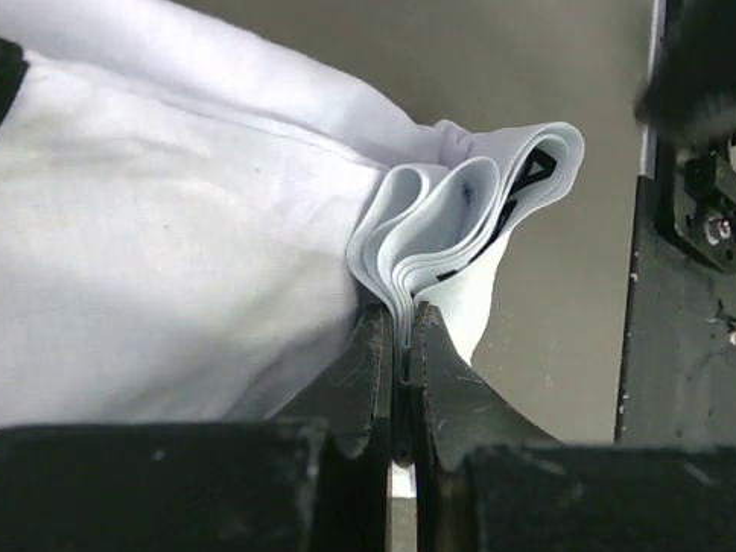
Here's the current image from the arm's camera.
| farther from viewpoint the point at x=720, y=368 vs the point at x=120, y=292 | The point at x=720, y=368. |
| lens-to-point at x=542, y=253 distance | 20.9cm. |
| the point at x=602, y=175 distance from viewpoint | 23.9cm. |
